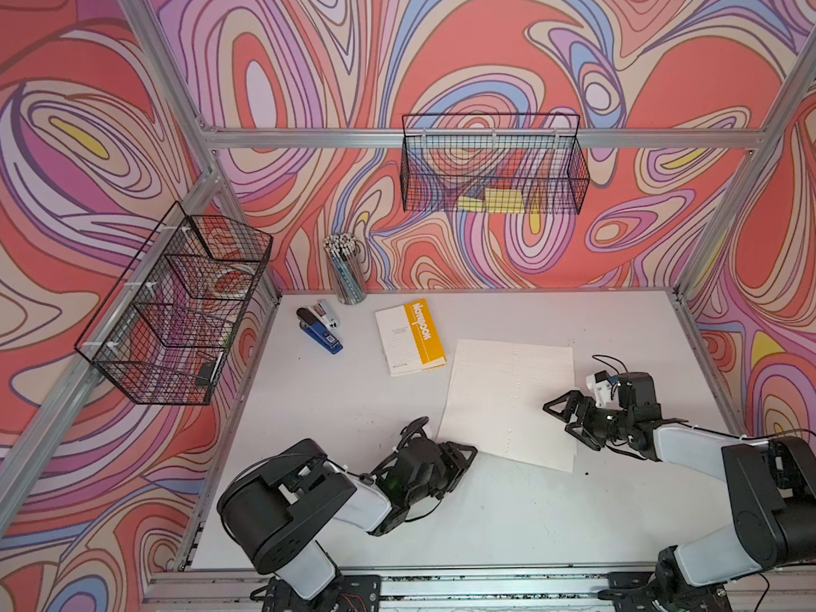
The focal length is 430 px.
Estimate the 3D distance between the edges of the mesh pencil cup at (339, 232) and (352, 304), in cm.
20.0
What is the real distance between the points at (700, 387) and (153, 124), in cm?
128.3
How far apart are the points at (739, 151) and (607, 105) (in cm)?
31.6
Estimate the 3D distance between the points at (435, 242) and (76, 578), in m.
0.93
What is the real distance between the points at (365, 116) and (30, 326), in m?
0.67
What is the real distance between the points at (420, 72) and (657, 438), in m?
0.79
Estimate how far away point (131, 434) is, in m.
0.73
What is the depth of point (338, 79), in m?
0.84
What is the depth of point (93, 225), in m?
0.65
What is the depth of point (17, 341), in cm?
54.1
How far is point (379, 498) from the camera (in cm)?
63.7
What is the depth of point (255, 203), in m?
1.03
